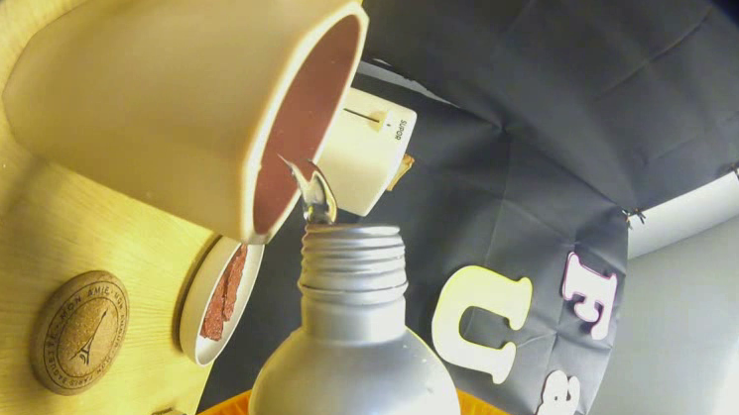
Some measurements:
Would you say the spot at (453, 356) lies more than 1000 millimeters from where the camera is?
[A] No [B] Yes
A
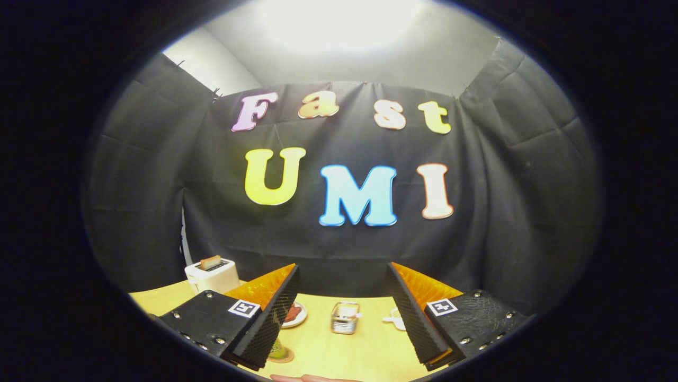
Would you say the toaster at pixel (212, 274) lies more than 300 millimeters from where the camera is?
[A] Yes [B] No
A
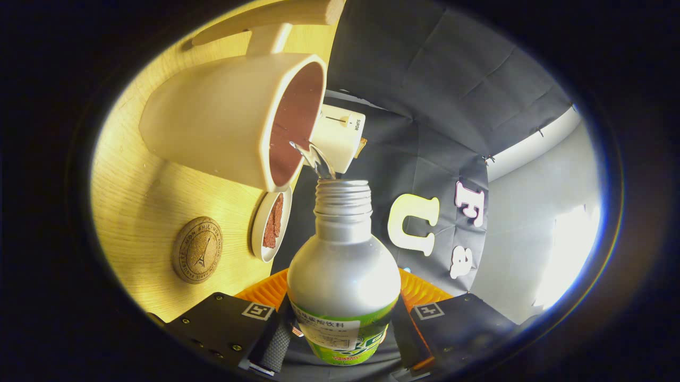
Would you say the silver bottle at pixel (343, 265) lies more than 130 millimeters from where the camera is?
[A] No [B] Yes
A
